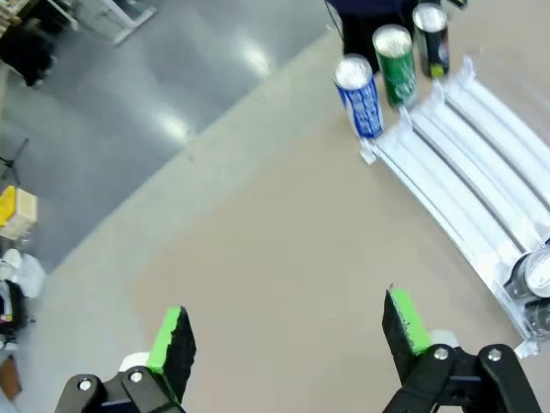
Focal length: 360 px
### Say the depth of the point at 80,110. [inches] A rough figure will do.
101 inches.

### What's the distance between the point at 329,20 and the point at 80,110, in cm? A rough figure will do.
The distance is about 204 centimetres.

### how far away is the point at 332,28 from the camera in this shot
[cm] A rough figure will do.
The point at 332,28 sits about 184 centimetres away.

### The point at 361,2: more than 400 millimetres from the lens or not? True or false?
True.

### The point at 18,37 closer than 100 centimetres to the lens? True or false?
False.

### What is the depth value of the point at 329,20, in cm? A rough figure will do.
Its depth is about 187 centimetres.

